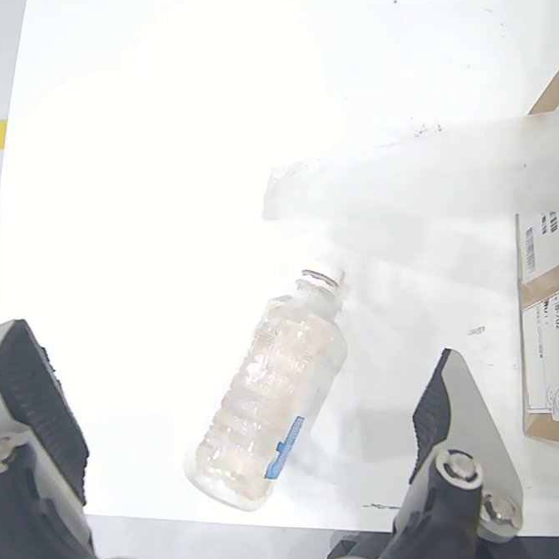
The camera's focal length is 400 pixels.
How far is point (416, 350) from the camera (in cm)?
30.5
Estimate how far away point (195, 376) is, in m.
0.335
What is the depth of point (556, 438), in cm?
24.1
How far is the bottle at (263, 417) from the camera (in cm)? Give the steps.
Physical size ≈ 17.3 cm
Edges: (222, 502), (338, 266)
Apparent size = sqrt((338 - 222)^2 + (502 - 266)^2) = 263 px
Distance = focal length * physical size / apparent size = 400 * 17.3 / 263 = 26.3 cm
